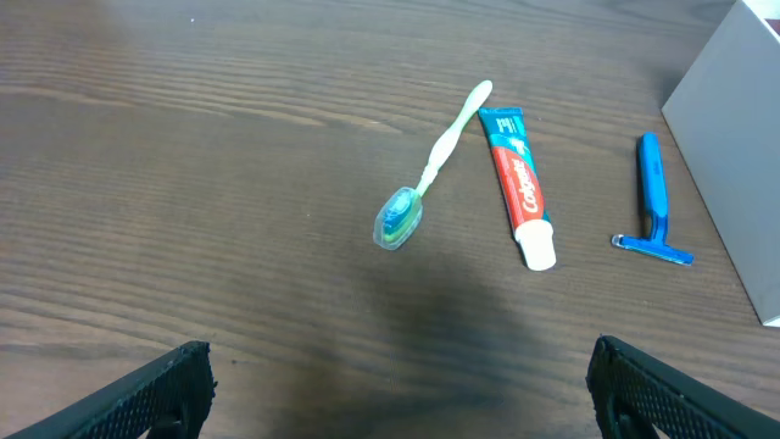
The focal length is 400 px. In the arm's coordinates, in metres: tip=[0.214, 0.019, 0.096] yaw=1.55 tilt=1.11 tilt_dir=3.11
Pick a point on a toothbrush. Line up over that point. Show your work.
Toothbrush: pixel (399, 217)
Going straight down, the gripper lands at: (380, 436)
Error right in the picture ≈ 0.008 m
Error up in the picture ≈ 0.112 m
Picture right, in the arm's axes = (cos(yaw), sin(yaw)) = (cos(1.55), sin(1.55)) = (0.021, 1.000)
Picture up, in the arm's axes = (-sin(yaw), cos(yaw)) = (-1.000, 0.021)
Move = error right · picture right + error up · picture up = 0.008 · (0.021, 1.000) + 0.112 · (-1.000, 0.021) = (-0.112, 0.010) m
Target = tip + move = (0.214, 0.019) + (-0.112, 0.010) = (0.102, 0.029) m
Distance to move = √((-0.112)² + 0.010²) = 0.112 m
Already lined up (within 0.02 m)? 0.112 ≥ 0.02, so no
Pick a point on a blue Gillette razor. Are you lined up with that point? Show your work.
Blue Gillette razor: pixel (651, 245)
Going straight down, the gripper lands at: (380, 436)
Error right in the picture ≈ 0.159 m
Error up in the picture ≈ 0.100 m
Picture right, in the arm's axes = (cos(yaw), sin(yaw)) = (cos(1.55), sin(1.55)) = (0.021, 1.000)
Picture up, in the arm's axes = (-sin(yaw), cos(yaw)) = (-1.000, 0.021)
Move = error right · picture right + error up · picture up = 0.159 · (0.021, 1.000) + 0.100 · (-1.000, 0.021) = (-0.097, 0.161) m
Target = tip + move = (0.214, 0.019) + (-0.097, 0.161) = (0.117, 0.180) m
Distance to move = √((-0.097)² + 0.161²) = 0.188 m
Lined up (within 0.02 m)? 0.188 ≥ 0.02, so no
